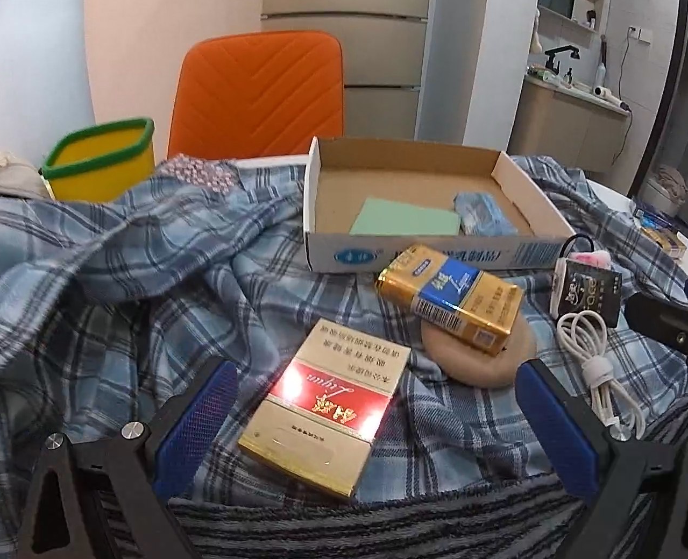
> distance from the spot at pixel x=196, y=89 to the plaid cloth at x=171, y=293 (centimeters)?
Taking depth into account, the spot at pixel x=196, y=89 and the plaid cloth at x=171, y=293 are 54.6 cm apart.
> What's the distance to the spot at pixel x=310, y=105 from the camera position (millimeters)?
The depth of the spot at pixel x=310, y=105 is 549 mm.
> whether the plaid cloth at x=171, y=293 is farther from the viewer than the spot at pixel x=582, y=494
yes
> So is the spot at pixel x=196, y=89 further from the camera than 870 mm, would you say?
no
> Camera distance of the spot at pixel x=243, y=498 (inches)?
The range from the camera to the spot at pixel x=243, y=498 is 4.9 in.
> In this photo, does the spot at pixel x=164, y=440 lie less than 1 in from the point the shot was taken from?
no
